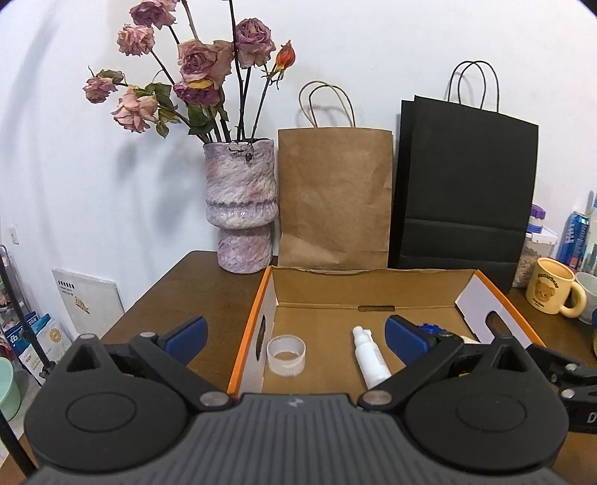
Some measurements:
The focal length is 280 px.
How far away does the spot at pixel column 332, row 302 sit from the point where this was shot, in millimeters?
around 411 millimeters

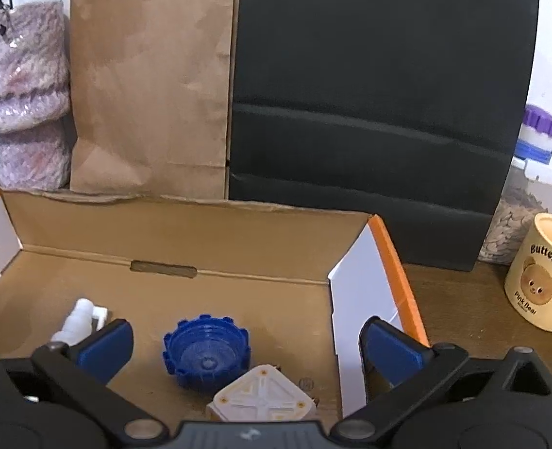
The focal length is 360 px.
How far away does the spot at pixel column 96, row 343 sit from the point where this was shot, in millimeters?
around 95 millimeters

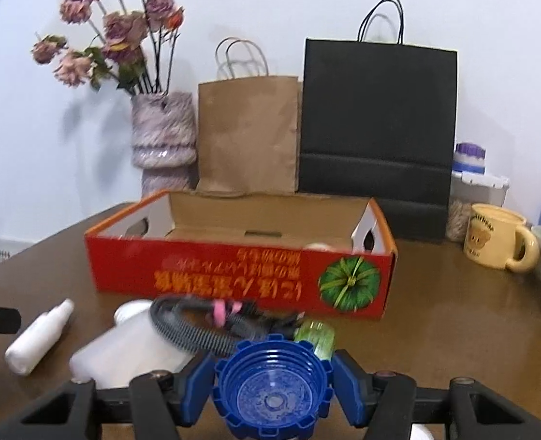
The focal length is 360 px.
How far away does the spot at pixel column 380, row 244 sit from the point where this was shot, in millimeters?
around 374 millimeters

